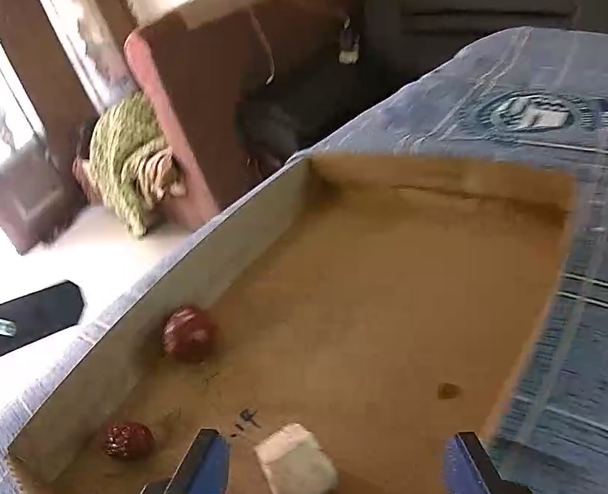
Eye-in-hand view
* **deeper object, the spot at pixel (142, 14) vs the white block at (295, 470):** the spot at pixel (142, 14)
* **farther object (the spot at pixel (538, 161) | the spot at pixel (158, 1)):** the spot at pixel (158, 1)
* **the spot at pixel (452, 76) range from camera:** 0.50 meters
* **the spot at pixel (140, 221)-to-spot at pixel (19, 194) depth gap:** 0.62 meters
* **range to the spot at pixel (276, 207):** 0.33 meters
